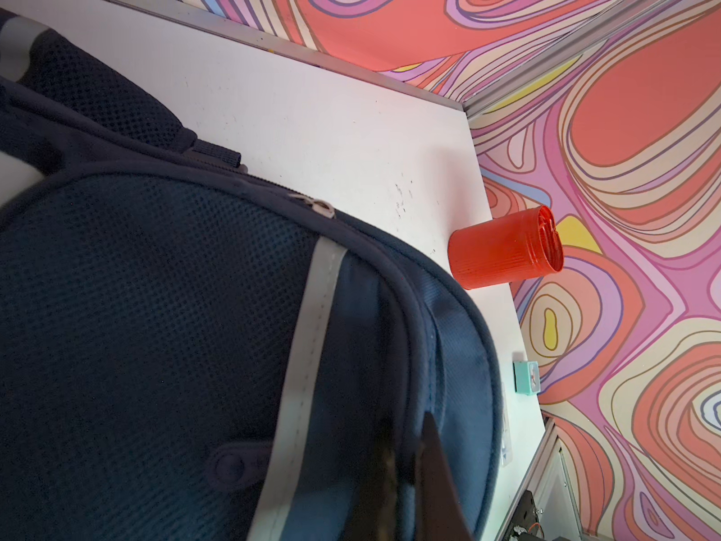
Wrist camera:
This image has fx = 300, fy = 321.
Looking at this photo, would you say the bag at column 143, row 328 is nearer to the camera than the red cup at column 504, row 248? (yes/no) Yes.
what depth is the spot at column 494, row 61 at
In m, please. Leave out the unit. 0.557
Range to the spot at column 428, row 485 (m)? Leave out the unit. 0.066
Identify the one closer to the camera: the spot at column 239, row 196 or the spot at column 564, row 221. spot at column 239, row 196
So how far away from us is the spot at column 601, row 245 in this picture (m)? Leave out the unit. 0.562
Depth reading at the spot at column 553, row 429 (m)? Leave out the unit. 0.689
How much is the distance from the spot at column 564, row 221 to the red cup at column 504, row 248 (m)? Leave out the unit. 0.281
